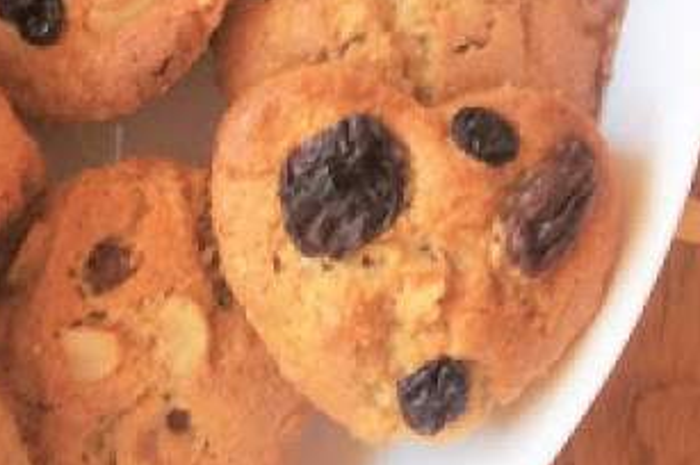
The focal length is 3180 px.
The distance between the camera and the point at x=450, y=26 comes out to 0.472 m.
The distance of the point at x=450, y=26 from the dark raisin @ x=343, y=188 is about 0.036 m.
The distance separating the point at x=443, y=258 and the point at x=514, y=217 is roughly 0.012 m.
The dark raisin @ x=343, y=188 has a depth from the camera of 0.450 m.
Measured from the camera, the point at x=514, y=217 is 0.450 m away.
